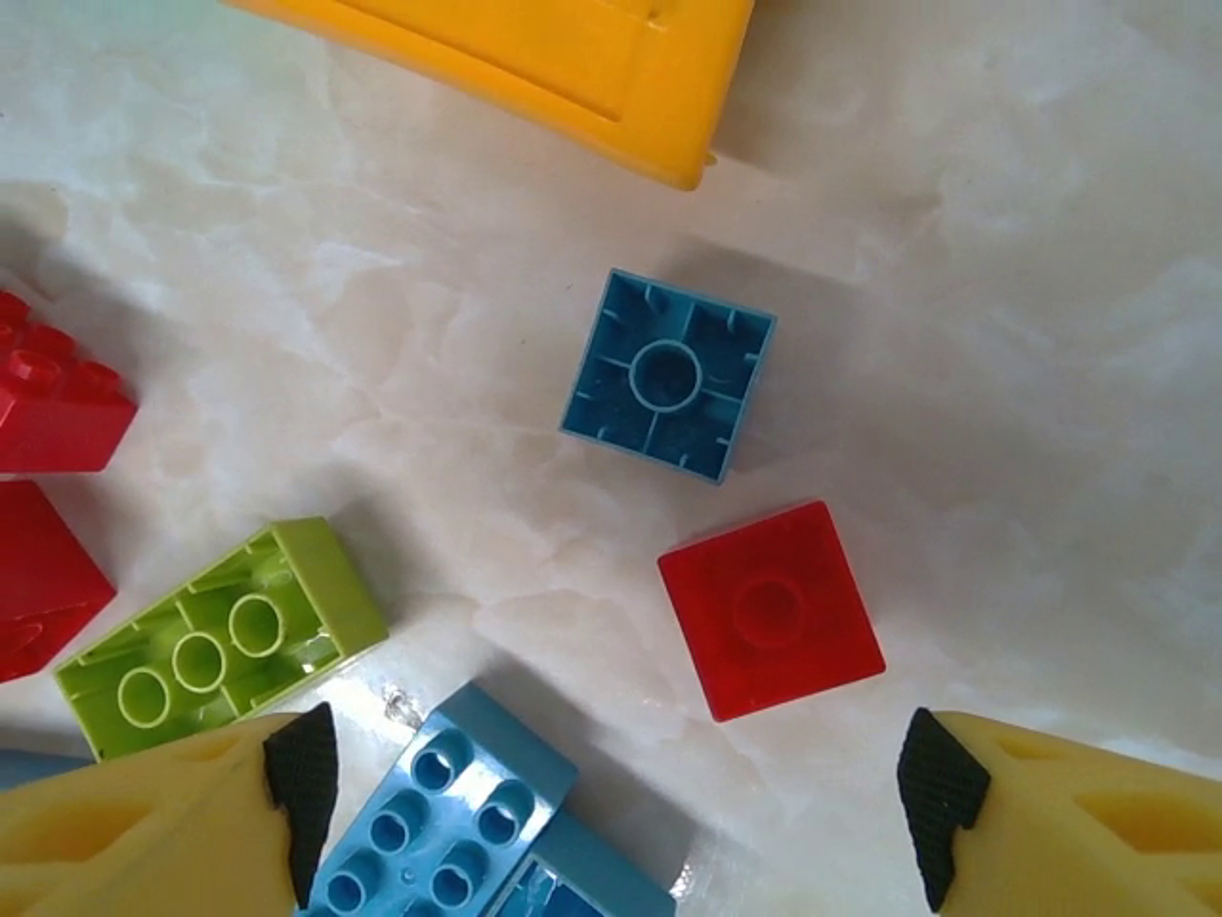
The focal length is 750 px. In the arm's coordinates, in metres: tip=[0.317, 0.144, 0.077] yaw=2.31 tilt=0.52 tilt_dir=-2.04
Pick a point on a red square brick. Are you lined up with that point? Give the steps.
Red square brick: at (768, 608)
Spot straight below the gripper: (677, 644)
Gap right in the image ≈ 0.019 m
Gap up in the image ≈ 0.011 m
Image right, in the arm's axes = (cos(yaw), sin(yaw)) = (cos(2.31), sin(2.31)) = (-0.674, 0.739)
Image up, in the arm's axes = (-sin(yaw), cos(yaw)) = (-0.739, -0.674)
Move = gap right × image right + gap up × image up = 0.019 × (-0.674, 0.739) + 0.011 × (-0.739, -0.674) = (-0.021, 0.007) m
Goal = tip + move = (0.317, 0.144) + (-0.021, 0.007) = (0.296, 0.151) m
Length of the move = √((-0.021)² + 0.007²) = 0.022 m
Lined up (within 0.02 m)? 0.022 ≥ 0.02, so no
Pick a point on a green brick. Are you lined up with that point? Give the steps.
Green brick: at (220, 640)
Spot straight below the gripper: (677, 644)
Gap right in the image ≈ -0.093 m
Gap up in the image ≈ 0.001 m
Image right, in the arm's axes = (cos(yaw), sin(yaw)) = (cos(2.31), sin(2.31)) = (-0.674, 0.739)
Image up, in the arm's axes = (-sin(yaw), cos(yaw)) = (-0.739, -0.674)
Move = gap right × image right + gap up × image up = -0.093 × (-0.674, 0.739) + 0.001 × (-0.739, -0.674) = (0.062, -0.069) m
Goal = tip + move = (0.317, 0.144) + (0.062, -0.069) = (0.379, 0.075) m
Length of the move = √(0.062² + (-0.069)²) = 0.093 m
Lined up (within 0.02 m)? 0.093 ≥ 0.02, so no
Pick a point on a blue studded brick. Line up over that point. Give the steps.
Blue studded brick: at (442, 824)
Spot straight below the gripper: (677, 644)
Gap right in the image ≈ -0.044 m
Gap up in the image ≈ -0.034 m
Image right, in the arm's axes = (cos(yaw), sin(yaw)) = (cos(2.31), sin(2.31)) = (-0.674, 0.739)
Image up, in the arm's axes = (-sin(yaw), cos(yaw)) = (-0.739, -0.674)
Move = gap right × image right + gap up × image up = -0.044 × (-0.674, 0.739) + (-0.034) × (-0.739, -0.674) = (0.055, -0.010) m
Goal = tip + move = (0.317, 0.144) + (0.055, -0.010) = (0.372, 0.134) m
Length of the move = √(0.055² + (-0.010)²) = 0.056 m
Lined up already (within 0.02 m)? 0.056 ≥ 0.02, so no
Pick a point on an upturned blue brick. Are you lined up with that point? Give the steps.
Upturned blue brick: at (669, 373)
Spot straight below the gripper: (677, 644)
Gap right in the image ≈ 0.001 m
Gap up in the image ≈ 0.055 m
Image right, in the arm's axes = (cos(yaw), sin(yaw)) = (cos(2.31), sin(2.31)) = (-0.674, 0.739)
Image up, in the arm's axes = (-sin(yaw), cos(yaw)) = (-0.739, -0.674)
Move = gap right × image right + gap up × image up = 0.001 × (-0.674, 0.739) + 0.055 × (-0.739, -0.674) = (-0.041, -0.036) m
Goal = tip + move = (0.317, 0.144) + (-0.041, -0.036) = (0.276, 0.108) m
Length of the move = √((-0.041)² + (-0.036)²) = 0.055 m
Lined up (within 0.02 m)? 0.055 ≥ 0.02, so no
